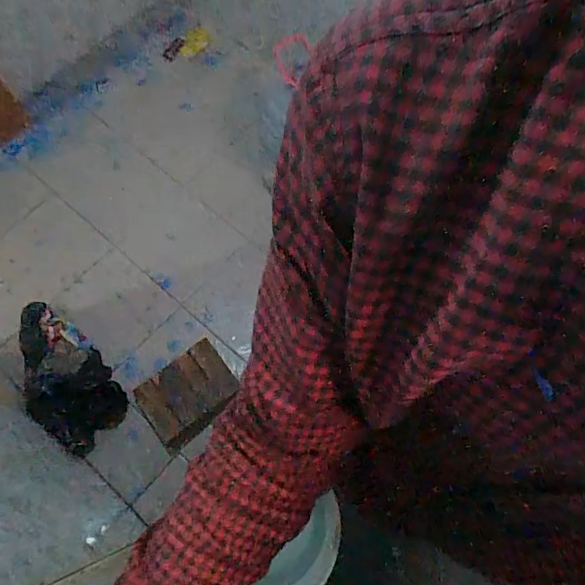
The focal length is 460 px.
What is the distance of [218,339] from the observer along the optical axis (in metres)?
1.327

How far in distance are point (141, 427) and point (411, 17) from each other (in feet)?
4.266

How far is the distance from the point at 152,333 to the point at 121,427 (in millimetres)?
275

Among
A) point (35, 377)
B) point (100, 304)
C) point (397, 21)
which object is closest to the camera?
point (397, 21)

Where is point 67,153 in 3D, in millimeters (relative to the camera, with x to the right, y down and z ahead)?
(-732, -452, 1487)

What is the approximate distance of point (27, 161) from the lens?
1.484 m

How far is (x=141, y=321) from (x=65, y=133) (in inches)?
25.10

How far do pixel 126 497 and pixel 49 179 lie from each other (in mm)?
1032

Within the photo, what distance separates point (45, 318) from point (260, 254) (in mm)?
641

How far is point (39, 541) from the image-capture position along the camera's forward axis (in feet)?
2.316

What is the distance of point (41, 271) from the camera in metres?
1.515

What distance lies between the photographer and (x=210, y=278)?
1363 mm

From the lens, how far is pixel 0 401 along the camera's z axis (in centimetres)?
107.0

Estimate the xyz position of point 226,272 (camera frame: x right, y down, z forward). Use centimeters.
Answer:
(-19.6, -6.1, 136.1)

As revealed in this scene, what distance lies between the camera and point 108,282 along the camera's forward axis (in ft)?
4.581

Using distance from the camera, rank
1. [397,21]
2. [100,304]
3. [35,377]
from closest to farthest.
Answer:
[397,21] < [35,377] < [100,304]

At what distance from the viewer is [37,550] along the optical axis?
687 millimetres

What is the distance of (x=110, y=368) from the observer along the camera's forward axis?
1313mm

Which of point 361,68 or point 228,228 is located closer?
point 361,68

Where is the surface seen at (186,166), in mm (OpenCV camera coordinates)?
(-303, -359, 1307)

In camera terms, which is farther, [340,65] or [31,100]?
[31,100]

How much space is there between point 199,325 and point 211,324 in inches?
1.36

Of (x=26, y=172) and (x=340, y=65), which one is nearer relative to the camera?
(x=340, y=65)
